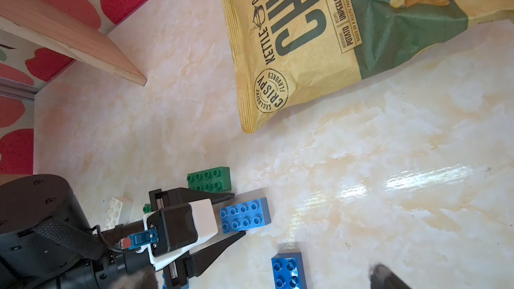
Compute the real length of the small blue brick at pixel (x=245, y=215).
[A] 0.06 m
[B] 0.04 m
A

what is distance of the small blue brick at pixel (x=245, y=215) to the camera
[A] 0.27 m
[B] 0.68 m
[C] 0.43 m
A

Say how far the small blue brick at pixel (x=245, y=215) is from the green brick at pixel (x=212, y=180).
[A] 0.03 m
[B] 0.07 m
[C] 0.16 m
B

